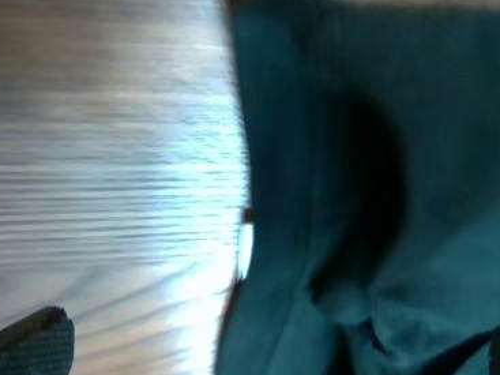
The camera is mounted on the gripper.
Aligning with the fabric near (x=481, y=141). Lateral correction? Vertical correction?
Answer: Shift 6.2 centimetres right and 2.2 centimetres up.
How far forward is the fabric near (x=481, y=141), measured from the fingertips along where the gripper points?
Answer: 5.7 centimetres forward.
